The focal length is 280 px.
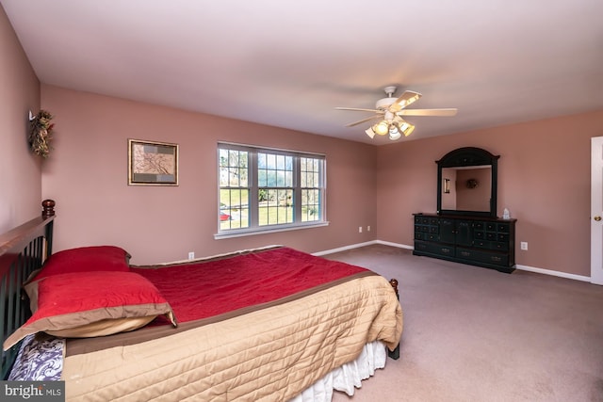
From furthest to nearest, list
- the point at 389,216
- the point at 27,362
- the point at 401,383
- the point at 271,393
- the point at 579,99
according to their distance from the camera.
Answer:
the point at 389,216
the point at 579,99
the point at 401,383
the point at 271,393
the point at 27,362

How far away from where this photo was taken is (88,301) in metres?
1.14

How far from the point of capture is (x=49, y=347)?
1088 millimetres

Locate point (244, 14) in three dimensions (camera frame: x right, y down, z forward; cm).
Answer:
(-35, -114, 173)

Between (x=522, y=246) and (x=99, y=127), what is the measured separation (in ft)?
19.8

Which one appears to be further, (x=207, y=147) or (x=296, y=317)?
(x=207, y=147)

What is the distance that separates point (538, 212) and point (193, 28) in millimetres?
5094

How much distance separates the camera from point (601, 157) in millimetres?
3555

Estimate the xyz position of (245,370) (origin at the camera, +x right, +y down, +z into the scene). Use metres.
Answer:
(-0.26, 0.78, 1.30)

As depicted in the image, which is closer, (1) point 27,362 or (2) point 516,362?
(1) point 27,362

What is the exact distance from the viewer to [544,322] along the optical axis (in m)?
2.68

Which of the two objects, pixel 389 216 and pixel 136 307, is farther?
pixel 389 216

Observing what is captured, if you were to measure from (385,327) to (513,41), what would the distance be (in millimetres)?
2210

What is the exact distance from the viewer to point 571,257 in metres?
3.98

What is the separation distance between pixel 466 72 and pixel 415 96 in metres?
0.68

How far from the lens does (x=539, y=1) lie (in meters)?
1.60

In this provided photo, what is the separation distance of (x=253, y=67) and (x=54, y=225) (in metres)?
2.62

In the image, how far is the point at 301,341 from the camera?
59.6 inches

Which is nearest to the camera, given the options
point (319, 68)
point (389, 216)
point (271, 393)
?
point (271, 393)

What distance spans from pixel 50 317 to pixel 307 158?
4.43 metres

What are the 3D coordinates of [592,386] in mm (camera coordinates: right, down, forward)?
(1878, 1199, 1824)

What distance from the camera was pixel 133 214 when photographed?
3346 millimetres

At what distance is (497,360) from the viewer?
2109mm
